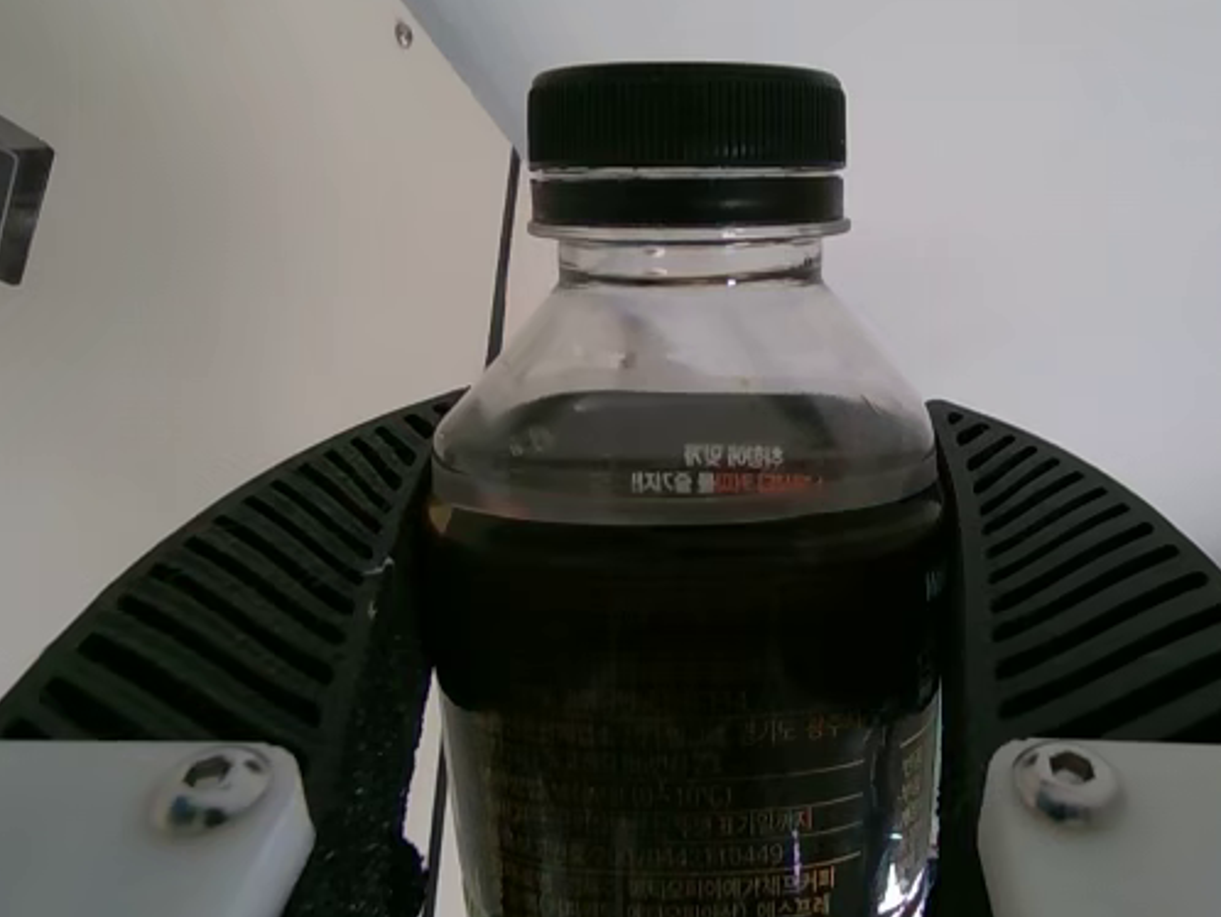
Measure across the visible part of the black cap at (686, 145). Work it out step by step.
Actual span ≈ 1.6 cm
Endpoints: (686, 64), (686, 224)
Apparent span = 224 - 64 = 160 px
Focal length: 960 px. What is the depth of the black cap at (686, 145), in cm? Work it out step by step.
Depth = focal length * actual span / apparent span = 960 * 1.6 / 160 = 9.6 cm
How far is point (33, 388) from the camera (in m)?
0.343
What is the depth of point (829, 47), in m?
0.594
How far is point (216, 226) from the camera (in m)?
0.431
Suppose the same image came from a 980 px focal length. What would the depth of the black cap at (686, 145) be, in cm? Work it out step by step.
Depth = focal length * actual span / apparent span = 980 * 1.6 / 160 = 9.8 cm
